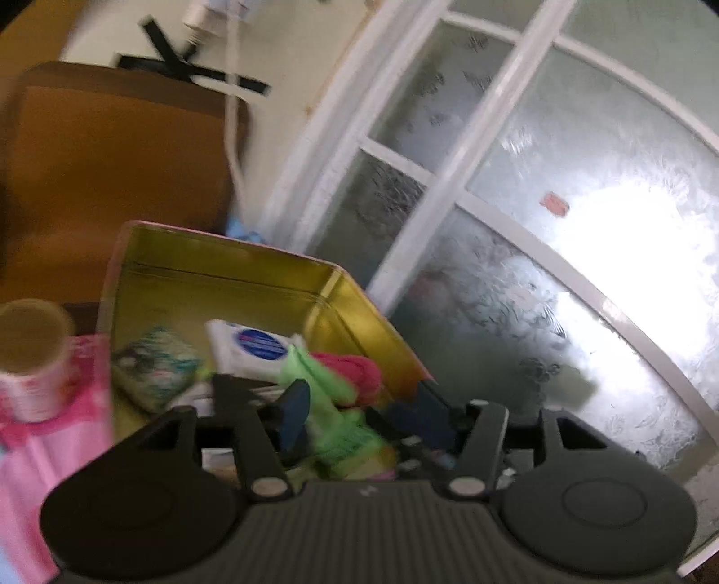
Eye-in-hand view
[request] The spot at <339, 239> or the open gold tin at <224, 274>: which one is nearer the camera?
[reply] open gold tin at <224, 274>
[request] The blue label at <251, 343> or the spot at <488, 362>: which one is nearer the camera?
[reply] blue label at <251, 343>
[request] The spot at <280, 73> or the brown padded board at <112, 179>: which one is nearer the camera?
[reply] brown padded board at <112, 179>
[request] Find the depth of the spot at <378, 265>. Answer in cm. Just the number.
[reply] 49.0
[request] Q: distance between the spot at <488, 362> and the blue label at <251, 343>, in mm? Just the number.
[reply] 281
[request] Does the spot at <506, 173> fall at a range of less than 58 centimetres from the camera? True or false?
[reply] true
